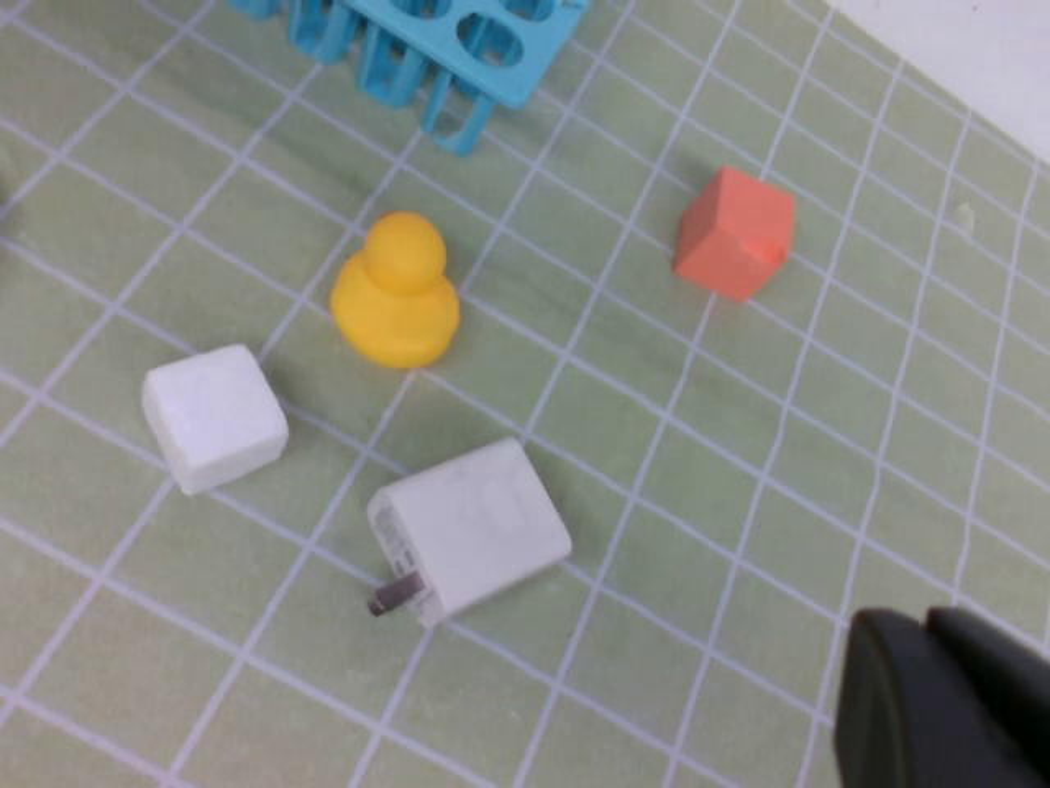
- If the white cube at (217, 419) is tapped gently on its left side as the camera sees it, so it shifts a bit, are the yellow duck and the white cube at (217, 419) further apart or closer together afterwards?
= closer together
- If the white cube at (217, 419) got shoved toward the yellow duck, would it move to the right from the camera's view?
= yes
